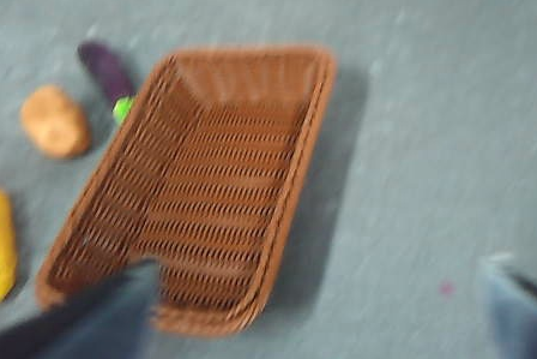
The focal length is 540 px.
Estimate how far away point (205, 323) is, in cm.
36.5
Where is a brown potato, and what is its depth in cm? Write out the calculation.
Position in the image: (54, 121)
Edges: (29, 96), (84, 152)
Apparent span = sqrt((84 - 29)^2 + (152 - 96)^2) = 78 px
True span: about 7.8 cm
Depth = focal length * true span / apparent span = 540 * 7.8 / 78 = 54.0 cm
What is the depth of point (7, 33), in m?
0.750
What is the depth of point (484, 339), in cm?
38.5
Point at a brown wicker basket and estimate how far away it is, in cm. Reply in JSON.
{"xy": [193, 187], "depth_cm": 51.6}
